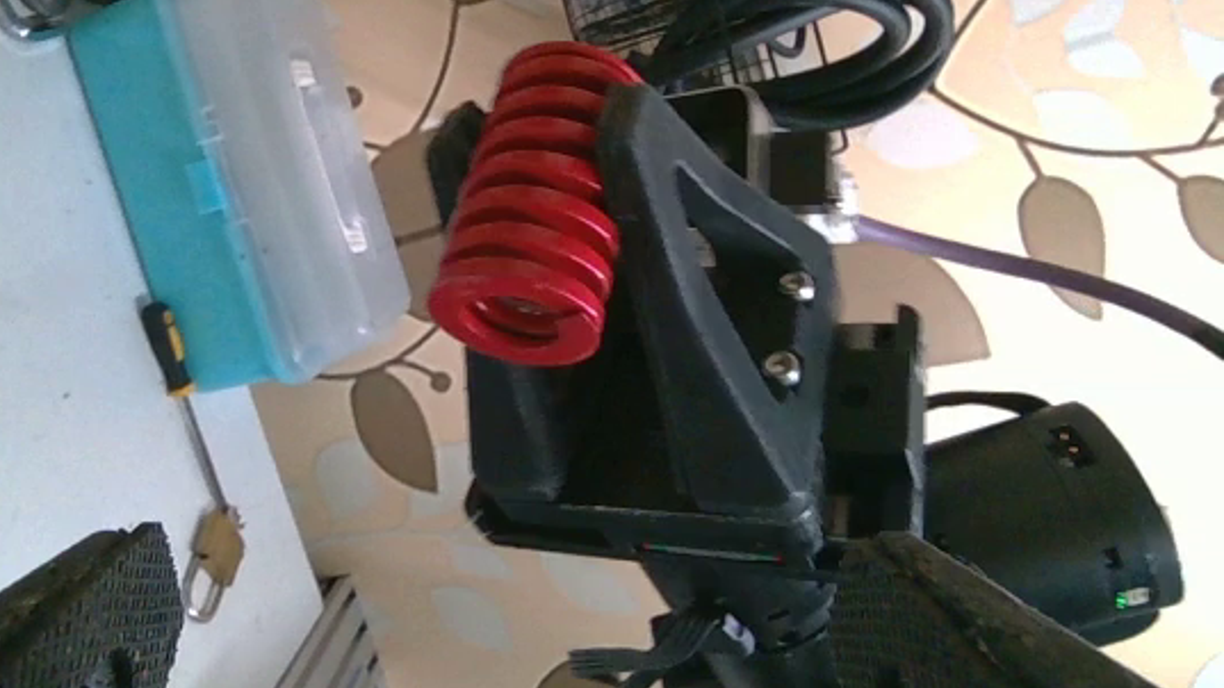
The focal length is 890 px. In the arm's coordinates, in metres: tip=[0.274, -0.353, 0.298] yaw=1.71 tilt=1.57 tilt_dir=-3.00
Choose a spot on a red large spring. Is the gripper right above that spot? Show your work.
Red large spring: pixel (511, 254)
Going straight down, the gripper lands: left of the image
Error right in the image ≈ -0.018 m (measured in the arm's xy plane; from this camera angle, the point appears right of the landing spot)
Error up in the image ≈ 0.045 m
Image right, in the arm's axes = (cos(yaw), sin(yaw)) = (cos(1.71), sin(1.71)) = (-0.139, 0.990)
Image up, in the arm's axes = (-sin(yaw), cos(yaw)) = (-0.990, -0.139)
Move = error right × image right + error up × image up = -0.018 × (-0.139, 0.990) + 0.045 × (-0.990, -0.139) = (-0.042, -0.024) m
New position = tip + move = (0.274, -0.353) + (-0.042, -0.024) = (0.232, -0.377) m
Distance to move = √((-0.042)² + (-0.024)²) = 0.048 m
Lined up (within 0.02 m)? 0.048 ≥ 0.02, so no
